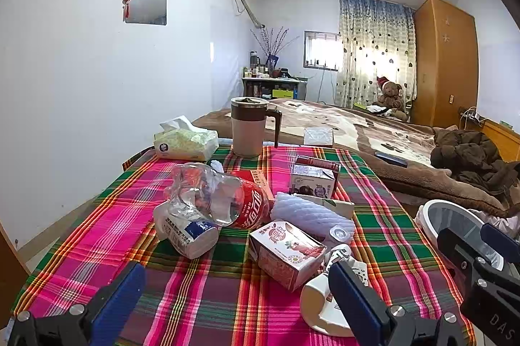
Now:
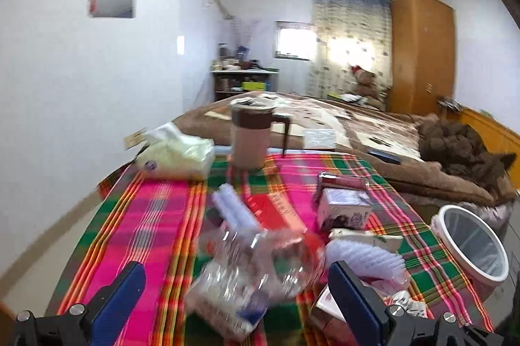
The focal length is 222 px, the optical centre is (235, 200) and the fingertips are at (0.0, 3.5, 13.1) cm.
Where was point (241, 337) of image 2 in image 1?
[188, 253]
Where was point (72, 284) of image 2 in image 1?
[85, 220]
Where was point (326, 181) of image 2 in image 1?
[300, 161]
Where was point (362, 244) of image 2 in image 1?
[308, 202]
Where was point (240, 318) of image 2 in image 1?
[187, 233]
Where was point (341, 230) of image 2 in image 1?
[298, 194]
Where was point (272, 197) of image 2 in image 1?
[252, 172]
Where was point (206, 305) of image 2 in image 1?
[167, 221]
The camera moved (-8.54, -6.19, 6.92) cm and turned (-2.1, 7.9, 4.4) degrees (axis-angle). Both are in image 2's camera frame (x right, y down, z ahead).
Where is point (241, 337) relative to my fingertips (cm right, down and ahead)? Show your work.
Match in image 1: (188, 253)
Lens distortion: too large to triangulate
Depth by eye ≈ 15.9 cm
Right of the camera ≈ 0.5 cm
Down from the camera ≈ 11.4 cm
From the fingertips = (right, down, depth) - fingertips = (0.5, 11.4, 15.9) - (0.0, 3.5, 13.1) = (0.5, 7.9, 2.8) cm
Between the fingers? no
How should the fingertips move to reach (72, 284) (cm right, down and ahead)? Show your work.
Match in image 1: (85, 220)
Lens distortion: too large to triangulate
Depth by eye ≈ 20.4 cm
Right of the camera ≈ -20.1 cm
Down from the camera ≈ 10.3 cm
From the fingertips = (right, down, depth) - fingertips = (-20.1, 10.3, 20.4) - (0.0, 3.5, 13.1) = (-20.1, 6.8, 7.3) cm
Between the fingers? no
